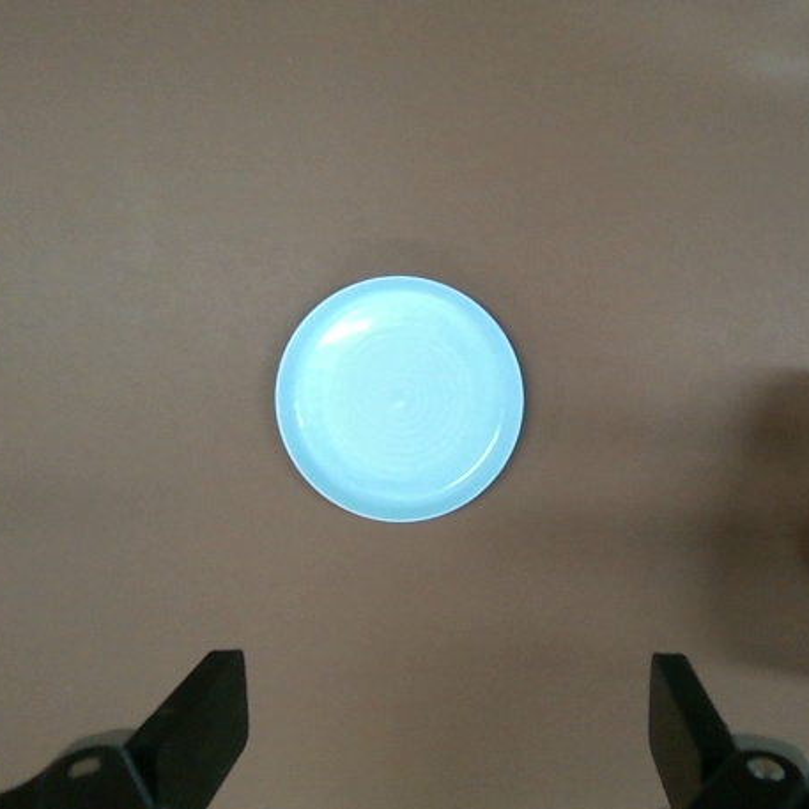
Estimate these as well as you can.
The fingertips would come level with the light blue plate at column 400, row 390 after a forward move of fifteen inches.
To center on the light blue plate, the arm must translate left.
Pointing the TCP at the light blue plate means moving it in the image up.
